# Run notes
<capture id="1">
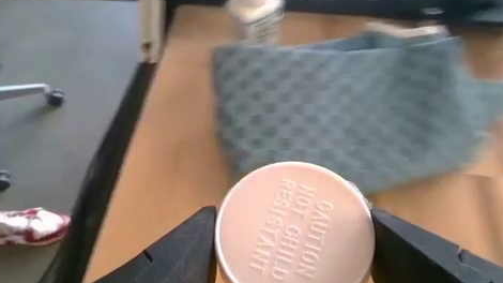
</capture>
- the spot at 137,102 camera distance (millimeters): 361
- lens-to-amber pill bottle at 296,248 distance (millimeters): 90
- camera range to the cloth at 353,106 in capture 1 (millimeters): 292
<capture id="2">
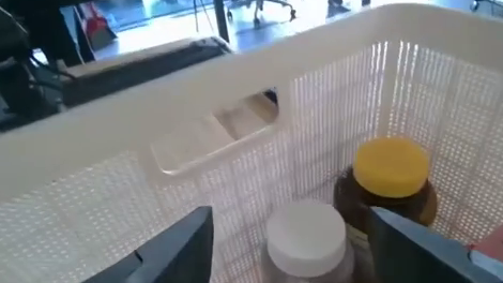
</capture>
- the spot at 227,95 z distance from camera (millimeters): 208
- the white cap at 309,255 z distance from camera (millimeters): 196
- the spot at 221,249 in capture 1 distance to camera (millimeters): 90
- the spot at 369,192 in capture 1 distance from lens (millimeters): 278
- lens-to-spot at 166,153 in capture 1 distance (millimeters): 323
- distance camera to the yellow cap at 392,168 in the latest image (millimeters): 220
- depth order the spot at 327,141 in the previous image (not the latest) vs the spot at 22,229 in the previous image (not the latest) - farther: spot at 22,229 in the previous image (not the latest)
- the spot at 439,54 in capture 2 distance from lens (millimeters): 250
